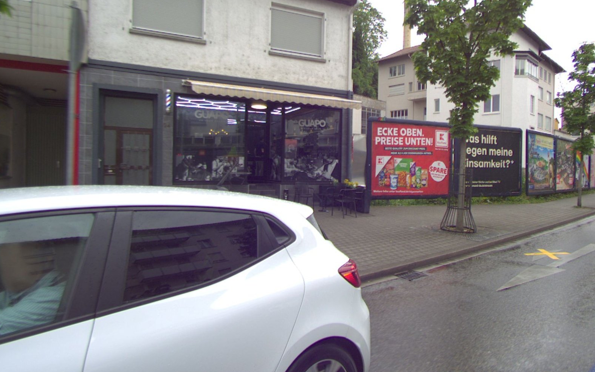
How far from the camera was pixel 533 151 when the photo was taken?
52.8 feet

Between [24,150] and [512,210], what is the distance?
56.0ft

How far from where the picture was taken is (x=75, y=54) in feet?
12.5

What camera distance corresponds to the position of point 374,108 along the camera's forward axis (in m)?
57.3

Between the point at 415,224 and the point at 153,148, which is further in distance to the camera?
the point at 153,148

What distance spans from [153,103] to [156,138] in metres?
0.97

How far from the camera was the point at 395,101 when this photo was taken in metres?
58.2

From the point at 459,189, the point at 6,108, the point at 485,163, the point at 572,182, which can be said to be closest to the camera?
the point at 459,189

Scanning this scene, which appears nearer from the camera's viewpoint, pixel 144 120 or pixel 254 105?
pixel 144 120

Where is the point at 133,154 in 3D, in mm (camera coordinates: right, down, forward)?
(-4556, -842, 10612)

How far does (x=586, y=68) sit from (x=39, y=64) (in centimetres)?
1829

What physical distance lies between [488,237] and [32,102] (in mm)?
14699

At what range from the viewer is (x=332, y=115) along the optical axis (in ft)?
43.7

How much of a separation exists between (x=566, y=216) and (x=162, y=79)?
12938 millimetres

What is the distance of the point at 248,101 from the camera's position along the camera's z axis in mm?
11526

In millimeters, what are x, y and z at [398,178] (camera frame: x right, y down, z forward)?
(3697, -268, 13578)

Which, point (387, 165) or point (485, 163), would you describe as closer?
point (387, 165)

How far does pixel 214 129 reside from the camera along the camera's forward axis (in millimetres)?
17232

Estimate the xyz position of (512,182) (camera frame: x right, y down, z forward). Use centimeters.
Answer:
(914, -13, 1556)

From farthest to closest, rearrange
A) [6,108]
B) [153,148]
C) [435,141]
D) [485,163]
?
[485,163], [435,141], [6,108], [153,148]

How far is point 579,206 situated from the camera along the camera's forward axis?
1441 cm

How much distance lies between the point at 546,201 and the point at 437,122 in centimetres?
651

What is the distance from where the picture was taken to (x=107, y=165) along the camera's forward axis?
10.3 meters
